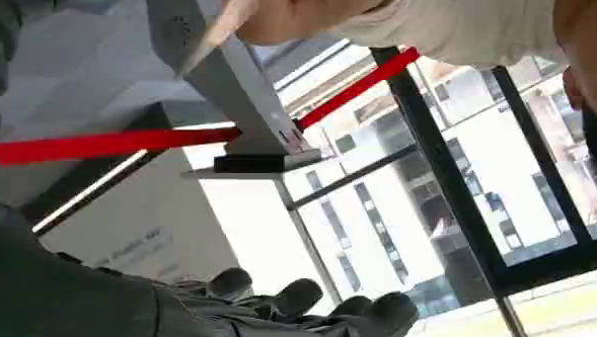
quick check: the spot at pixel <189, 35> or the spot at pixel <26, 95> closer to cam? the spot at pixel <189, 35>
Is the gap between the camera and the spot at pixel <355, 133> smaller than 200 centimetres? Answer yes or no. no
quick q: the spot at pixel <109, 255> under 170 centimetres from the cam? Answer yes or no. no
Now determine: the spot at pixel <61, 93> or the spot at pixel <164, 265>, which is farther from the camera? the spot at pixel <164, 265>
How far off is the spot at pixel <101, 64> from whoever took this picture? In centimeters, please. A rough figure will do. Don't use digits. two hundred forty-four centimetres
